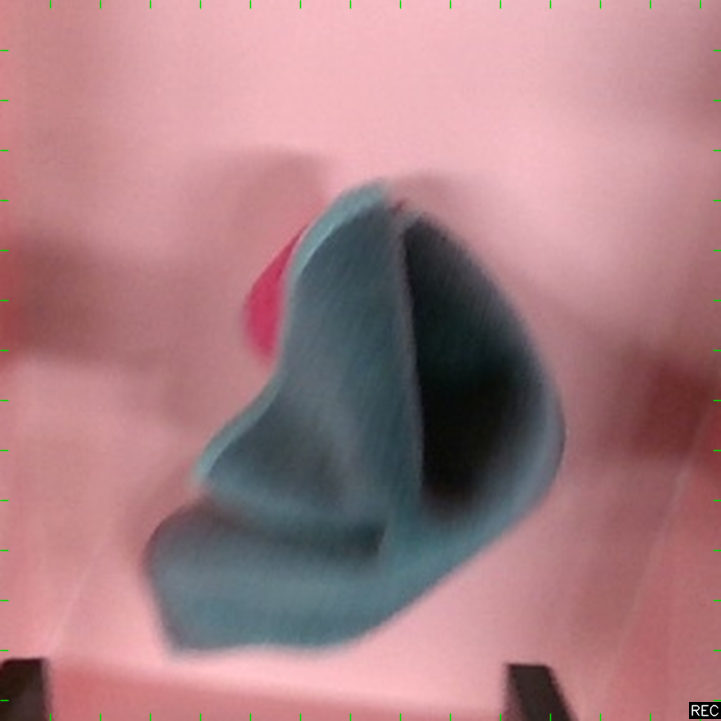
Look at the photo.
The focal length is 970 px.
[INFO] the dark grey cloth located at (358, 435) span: 111 mm
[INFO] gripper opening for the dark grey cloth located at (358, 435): 66 mm
